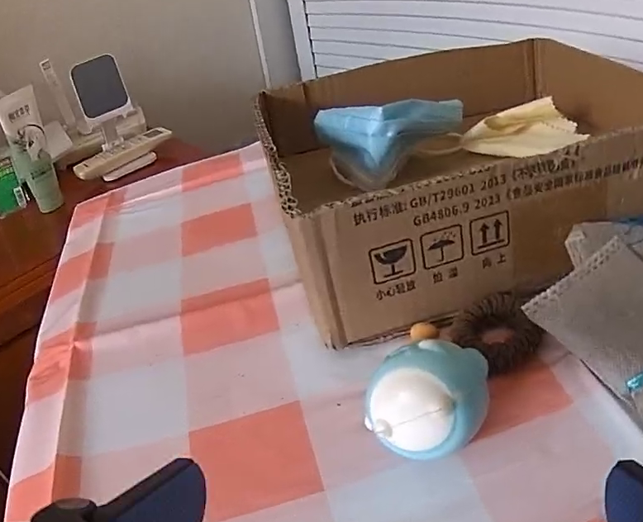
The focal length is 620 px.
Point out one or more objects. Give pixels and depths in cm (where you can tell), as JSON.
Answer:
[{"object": "yellow cloth", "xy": [525, 137], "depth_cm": 40.1}, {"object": "brown hair ring", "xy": [500, 335]}, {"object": "cardboard box", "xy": [521, 261], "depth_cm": 28.8}, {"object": "grey cloth", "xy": [620, 319], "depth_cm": 23.7}, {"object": "blue round toy", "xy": [426, 397], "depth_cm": 20.9}, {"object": "blue face mask", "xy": [384, 129], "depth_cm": 36.1}]

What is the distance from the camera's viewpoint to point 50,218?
68.6 cm

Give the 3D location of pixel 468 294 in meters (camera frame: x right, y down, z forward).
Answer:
(0.070, 0.016, 0.291)

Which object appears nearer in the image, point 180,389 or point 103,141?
point 180,389

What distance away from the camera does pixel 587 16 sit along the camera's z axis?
0.60 meters

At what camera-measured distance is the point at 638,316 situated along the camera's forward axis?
0.24m

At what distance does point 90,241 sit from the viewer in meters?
0.47

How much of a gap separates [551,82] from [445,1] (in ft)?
1.14

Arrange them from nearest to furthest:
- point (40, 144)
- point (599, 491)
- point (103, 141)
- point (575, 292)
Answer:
1. point (599, 491)
2. point (575, 292)
3. point (40, 144)
4. point (103, 141)

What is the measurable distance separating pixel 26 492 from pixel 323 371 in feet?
0.52

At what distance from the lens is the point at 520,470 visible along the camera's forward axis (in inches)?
8.47

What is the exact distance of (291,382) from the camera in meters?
0.29

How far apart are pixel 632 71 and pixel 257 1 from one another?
2.712 feet

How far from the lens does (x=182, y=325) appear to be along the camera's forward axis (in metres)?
0.34

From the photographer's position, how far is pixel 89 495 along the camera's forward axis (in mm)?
249

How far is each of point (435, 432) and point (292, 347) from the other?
0.12 m

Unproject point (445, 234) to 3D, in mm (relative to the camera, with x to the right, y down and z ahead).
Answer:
(55, -12, 271)

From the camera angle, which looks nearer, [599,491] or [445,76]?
[599,491]
